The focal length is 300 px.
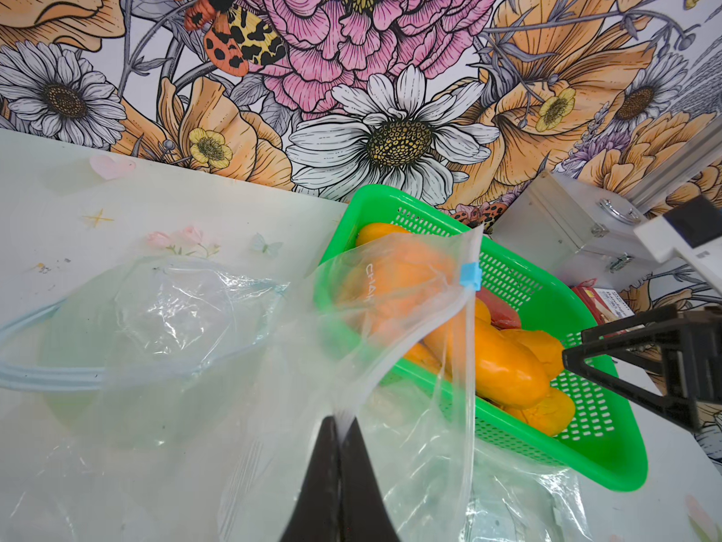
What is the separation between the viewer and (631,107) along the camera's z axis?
0.532 metres

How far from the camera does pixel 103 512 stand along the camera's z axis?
0.209 metres

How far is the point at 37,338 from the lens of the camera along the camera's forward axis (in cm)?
24.8

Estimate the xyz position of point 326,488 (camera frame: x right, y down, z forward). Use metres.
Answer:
(-0.008, 0.045, 0.068)

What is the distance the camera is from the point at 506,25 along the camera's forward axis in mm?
392

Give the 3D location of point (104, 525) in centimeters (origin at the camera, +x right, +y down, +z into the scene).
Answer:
(-18.0, 16.6, 20.6)

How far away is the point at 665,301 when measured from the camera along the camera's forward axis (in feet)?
2.138

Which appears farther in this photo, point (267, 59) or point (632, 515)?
point (632, 515)

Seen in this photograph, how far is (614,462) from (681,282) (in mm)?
509

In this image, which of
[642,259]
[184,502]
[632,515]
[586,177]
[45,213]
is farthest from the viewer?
[586,177]

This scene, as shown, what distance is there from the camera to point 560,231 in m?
0.556

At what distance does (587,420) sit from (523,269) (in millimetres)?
191

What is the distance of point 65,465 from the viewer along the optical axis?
0.700ft

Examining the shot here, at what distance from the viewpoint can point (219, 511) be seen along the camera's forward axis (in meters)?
0.237

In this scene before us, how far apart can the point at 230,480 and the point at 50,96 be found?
0.455 metres

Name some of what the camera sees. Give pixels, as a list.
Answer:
- blue slider [470,277]
- clear zip-top bag [388,329]

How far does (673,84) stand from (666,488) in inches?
22.49
